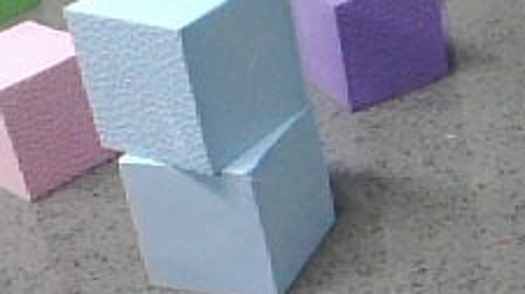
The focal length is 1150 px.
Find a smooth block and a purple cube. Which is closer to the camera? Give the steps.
Smooth block: at (229, 218), depth ≈ 43.9 cm
Purple cube: at (369, 24), depth ≈ 57.1 cm
Comparison: 43.9 < 57.1
Closer to the camera: smooth block
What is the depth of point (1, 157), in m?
0.550
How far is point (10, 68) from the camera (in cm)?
54.3
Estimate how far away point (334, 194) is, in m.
0.518
